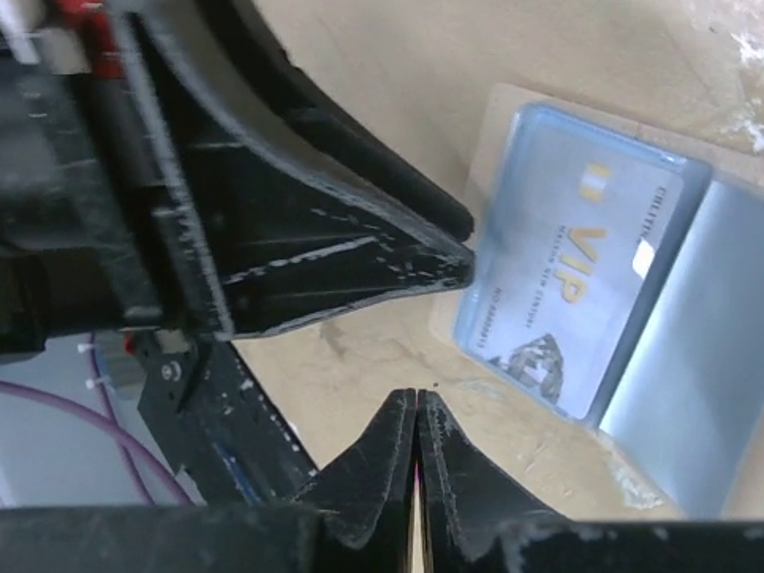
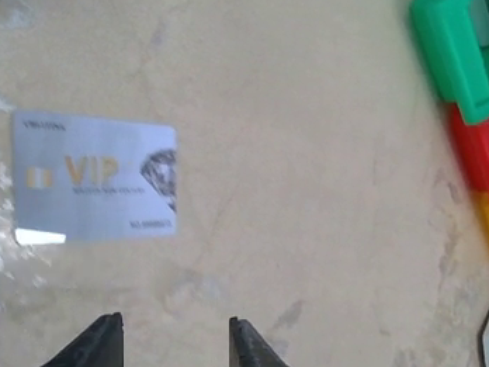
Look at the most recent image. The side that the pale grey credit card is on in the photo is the left.
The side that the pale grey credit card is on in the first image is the right.
